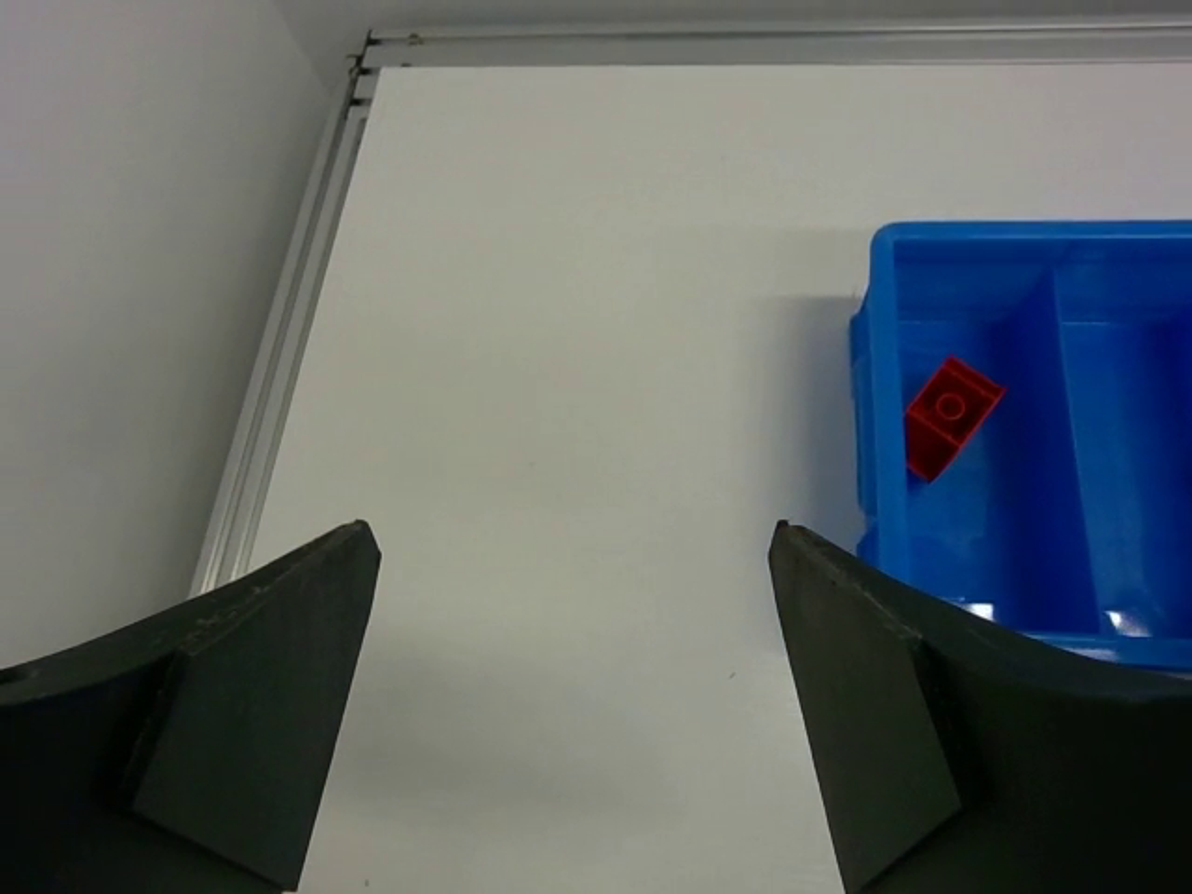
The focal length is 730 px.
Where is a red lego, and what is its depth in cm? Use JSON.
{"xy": [958, 395], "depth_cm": 36.3}
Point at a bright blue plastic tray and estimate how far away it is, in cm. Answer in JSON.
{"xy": [1053, 529], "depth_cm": 34.0}
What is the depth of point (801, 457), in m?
0.398
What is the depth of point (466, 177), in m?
0.487
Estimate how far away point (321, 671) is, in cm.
12.1
